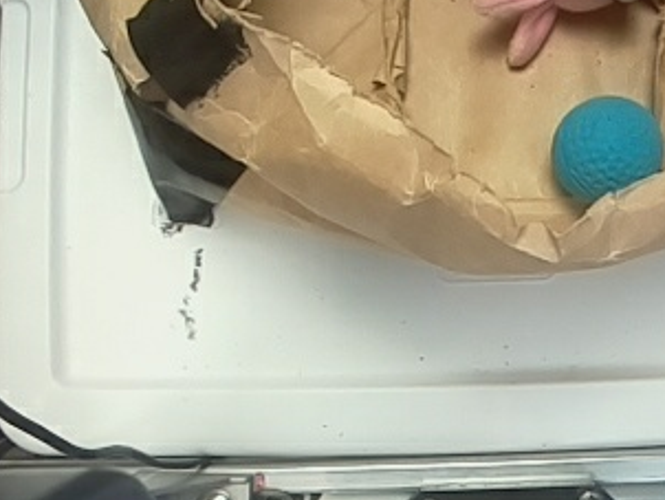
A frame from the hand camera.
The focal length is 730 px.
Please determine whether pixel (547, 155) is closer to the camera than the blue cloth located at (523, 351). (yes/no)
The camera can't see the blue cloth from here.
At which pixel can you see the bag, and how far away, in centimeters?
(408, 194), 16.9 centimetres
